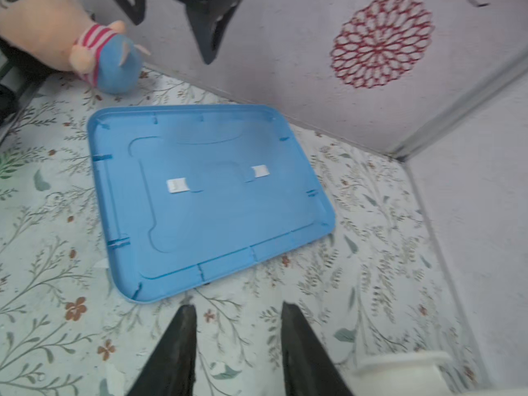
Question: If the lid at (206, 196) slid into the striped-shirt plush at (62, 35), which way would the striped-shirt plush at (62, 35) get knocked from the camera's view, right or left?
Answer: Left.

Question: Pushing the striped-shirt plush at (62, 35) from its right side in the image, would it travel toward the edge or the middle of the photo?
Answer: The edge.

